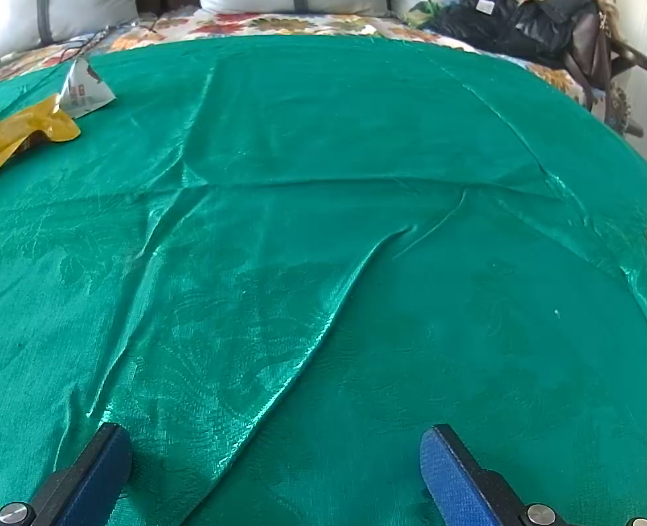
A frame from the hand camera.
estimated depth of the spot at pixel <287, 337>:
137 mm
the spot at pixel <283, 159> distance from viewpoint:
224 mm
the spot at pixel <339, 156> depth from viewpoint:
230 mm
measured depth of the spot at pixel <481, 65>:
454 mm
the spot at pixel <588, 129> distance to camera:
349 mm
camera-to-spot at pixel <390, 265> distance:
167 mm
estimated depth of the spot at pixel <63, 218>:
179 mm
